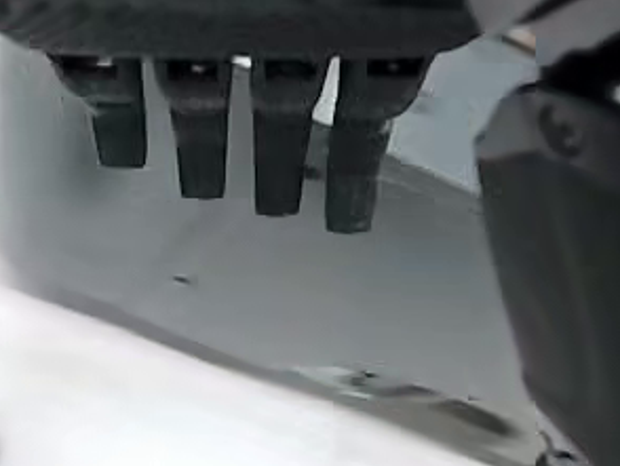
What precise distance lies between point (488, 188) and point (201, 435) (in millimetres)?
536

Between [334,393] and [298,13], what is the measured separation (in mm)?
582

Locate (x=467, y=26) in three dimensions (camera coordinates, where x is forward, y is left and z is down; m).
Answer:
(0.064, -0.015, -0.020)

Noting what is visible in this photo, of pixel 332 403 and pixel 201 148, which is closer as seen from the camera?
pixel 201 148

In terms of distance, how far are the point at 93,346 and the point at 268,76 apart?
0.490 meters

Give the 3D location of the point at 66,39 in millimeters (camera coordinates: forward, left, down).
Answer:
(72, 28, -23)

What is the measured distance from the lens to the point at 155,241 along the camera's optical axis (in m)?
0.403

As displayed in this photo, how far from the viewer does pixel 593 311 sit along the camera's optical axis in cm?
6.8

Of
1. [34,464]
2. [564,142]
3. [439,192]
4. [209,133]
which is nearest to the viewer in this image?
[564,142]

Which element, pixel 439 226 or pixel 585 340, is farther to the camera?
pixel 439 226

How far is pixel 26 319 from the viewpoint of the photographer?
0.528 metres

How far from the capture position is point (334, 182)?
0.149 m

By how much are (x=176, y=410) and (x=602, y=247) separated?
21.36 inches

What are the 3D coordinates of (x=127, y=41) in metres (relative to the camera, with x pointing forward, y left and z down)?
(0.074, 0.021, -0.023)

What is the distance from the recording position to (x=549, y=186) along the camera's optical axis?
0.219 feet

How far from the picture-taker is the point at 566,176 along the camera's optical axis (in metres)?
0.064

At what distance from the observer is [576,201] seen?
0.064m

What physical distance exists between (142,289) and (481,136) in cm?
43.9

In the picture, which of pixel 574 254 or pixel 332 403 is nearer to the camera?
pixel 574 254

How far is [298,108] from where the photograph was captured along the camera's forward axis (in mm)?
123

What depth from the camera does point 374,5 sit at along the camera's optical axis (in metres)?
0.063

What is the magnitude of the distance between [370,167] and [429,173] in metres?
0.116

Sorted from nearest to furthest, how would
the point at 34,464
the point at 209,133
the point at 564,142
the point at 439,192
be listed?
the point at 564,142 → the point at 209,133 → the point at 439,192 → the point at 34,464
